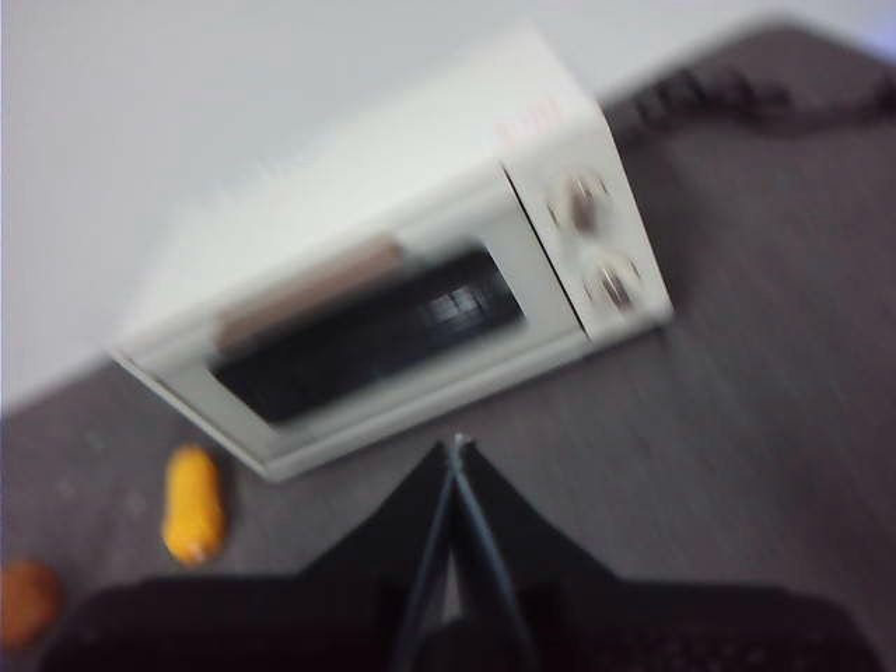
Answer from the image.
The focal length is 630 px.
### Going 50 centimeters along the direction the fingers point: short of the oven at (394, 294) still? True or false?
False

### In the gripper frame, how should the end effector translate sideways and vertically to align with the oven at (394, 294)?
4.3 centimeters to the left, then 5.8 centimeters down

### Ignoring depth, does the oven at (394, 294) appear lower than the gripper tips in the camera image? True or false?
False

